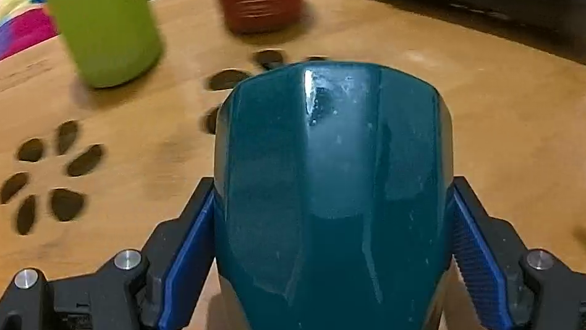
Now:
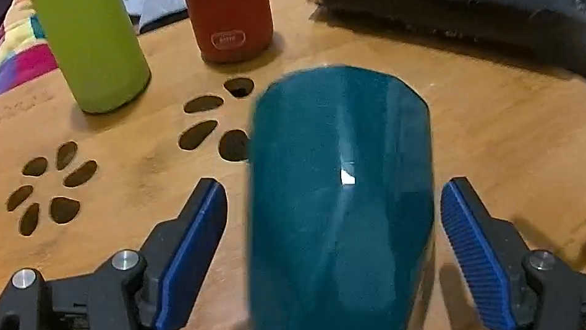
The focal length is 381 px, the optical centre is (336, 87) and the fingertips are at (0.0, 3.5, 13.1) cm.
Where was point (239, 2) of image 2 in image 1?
out of view
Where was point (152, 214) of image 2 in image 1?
[173, 210]
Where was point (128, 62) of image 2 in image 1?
[138, 31]
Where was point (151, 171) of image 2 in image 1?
[170, 158]
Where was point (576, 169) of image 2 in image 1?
out of view
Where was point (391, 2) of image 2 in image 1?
out of view
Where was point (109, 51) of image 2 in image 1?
[116, 16]
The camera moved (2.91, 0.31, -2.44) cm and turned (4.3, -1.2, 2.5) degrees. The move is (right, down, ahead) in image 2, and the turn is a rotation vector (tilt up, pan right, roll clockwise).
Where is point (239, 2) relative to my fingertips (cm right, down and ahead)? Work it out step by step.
Match in image 1: out of view, so can't triangulate
Depth by eye ~ 24.7 cm
Right of the camera ~ -6.6 cm
Down from the camera ~ -5.7 cm
From the fingertips = (right, down, depth) - fingertips = (-6.6, -5.7, 24.7) - (0.0, 3.5, 13.1) = (-6.6, -9.2, 11.6) cm
Would closing now pinch that exact spot? no
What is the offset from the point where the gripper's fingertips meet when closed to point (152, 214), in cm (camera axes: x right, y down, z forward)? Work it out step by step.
Match in image 1: (173, 210)
Lens distortion: too large to triangulate
Depth by eye ~ 17.3 cm
Right of the camera ~ -9.6 cm
Down from the camera ~ 6.6 cm
From the fingertips = (right, down, depth) - fingertips = (-9.6, 6.6, 17.3) - (0.0, 3.5, 13.1) = (-9.6, 3.1, 4.2) cm
Would closing now pinch that exact spot? no
